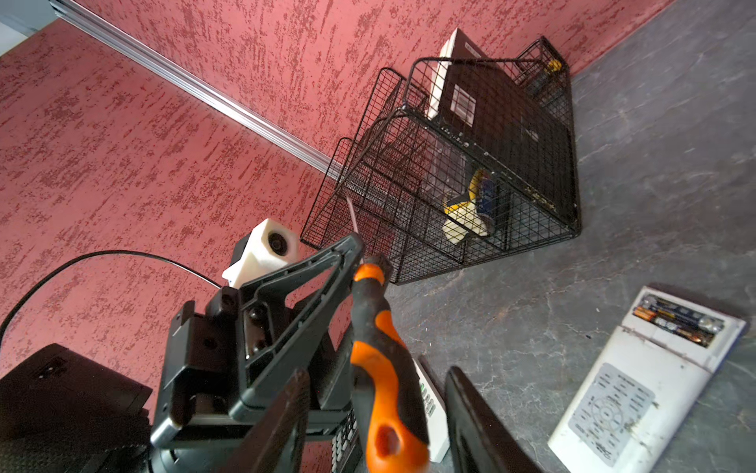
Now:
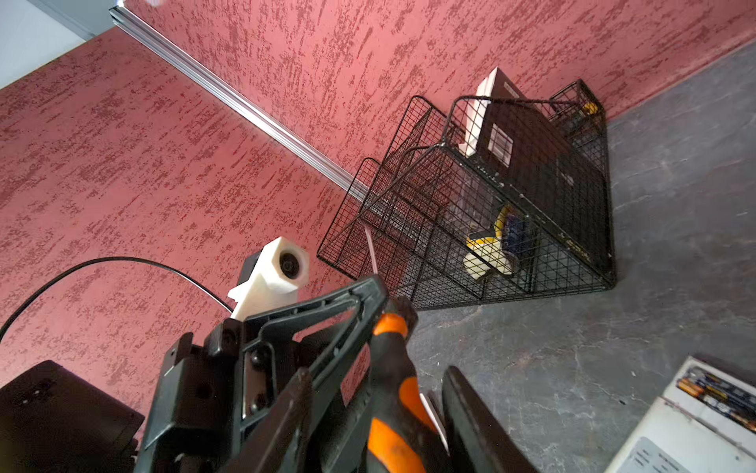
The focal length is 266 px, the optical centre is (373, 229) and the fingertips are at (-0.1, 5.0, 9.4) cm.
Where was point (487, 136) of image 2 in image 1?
[449, 97]
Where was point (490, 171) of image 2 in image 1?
[453, 131]
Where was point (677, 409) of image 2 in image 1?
[632, 333]
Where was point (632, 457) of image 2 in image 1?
[596, 381]
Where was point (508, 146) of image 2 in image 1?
[470, 106]
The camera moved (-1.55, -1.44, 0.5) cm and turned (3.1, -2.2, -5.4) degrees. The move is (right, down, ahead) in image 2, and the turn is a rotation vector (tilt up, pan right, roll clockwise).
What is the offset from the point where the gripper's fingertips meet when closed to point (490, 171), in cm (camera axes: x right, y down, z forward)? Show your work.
In image 1: (453, 131)
Lens distortion: small
Corrected for the turn = (453, 131) rotated by (-3.1, 2.2, 5.4) degrees = (471, 154)
Disparity in x = 471 − 490 = -19 px
Pixels from centre = 471 − 373 = 98 px
Depth = (focal length × move right − pixels from centre × move ahead) / disparity = (266 × (-1.55) − 98 × 0.5) / (-19) = (-412.3 − 49) / (-19) = -461.3 / (-19) = 24.3 cm
Right of the camera ≈ 10.7 cm
Down from the camera ≈ -5.0 cm
From the fingertips = (right, down, depth) − fingertips = (10.7, -5.0, 24.3) − (-0.1, 5.0, 9.4) = (10.8, -10.0, 14.9) cm
Between the fingers? no
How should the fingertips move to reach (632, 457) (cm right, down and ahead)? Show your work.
In image 1: (596, 381)
Lens distortion: small, but non-square pixels can throw off triangulation
Depth by eye ≈ 20.1 cm
Right of the camera ≈ 19.7 cm
Down from the camera ≈ 16.1 cm
From the fingertips = (right, down, depth) − fingertips = (19.7, 16.1, 20.1) − (-0.1, 5.0, 9.4) = (19.8, 11.1, 10.7) cm
Between the fingers? no
